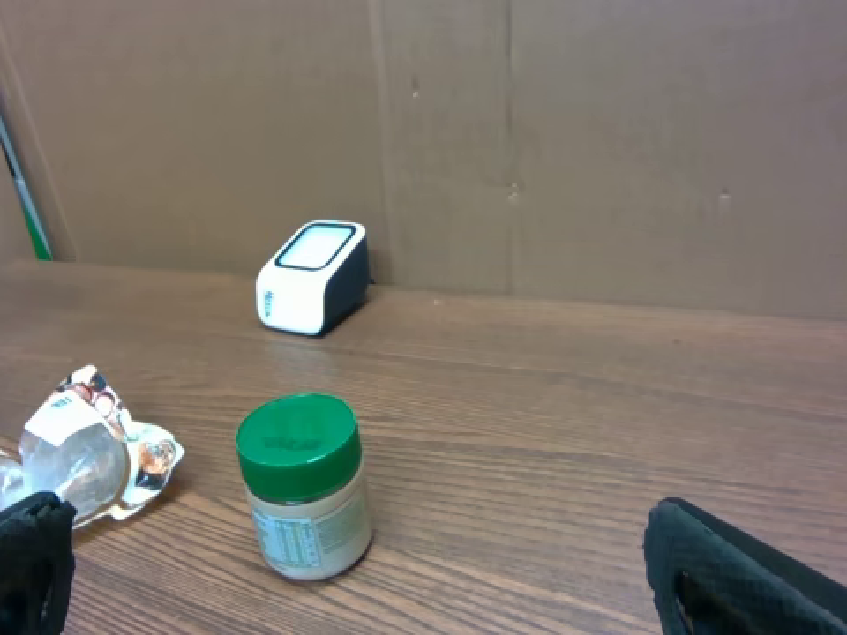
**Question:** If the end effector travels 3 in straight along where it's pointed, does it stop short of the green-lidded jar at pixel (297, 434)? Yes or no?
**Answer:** yes

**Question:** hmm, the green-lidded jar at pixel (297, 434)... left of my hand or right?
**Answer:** left

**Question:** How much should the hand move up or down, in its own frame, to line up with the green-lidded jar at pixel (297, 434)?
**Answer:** down 4.5 in

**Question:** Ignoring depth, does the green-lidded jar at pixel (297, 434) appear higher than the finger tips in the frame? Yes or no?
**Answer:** yes

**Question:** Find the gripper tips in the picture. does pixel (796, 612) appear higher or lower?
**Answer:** lower

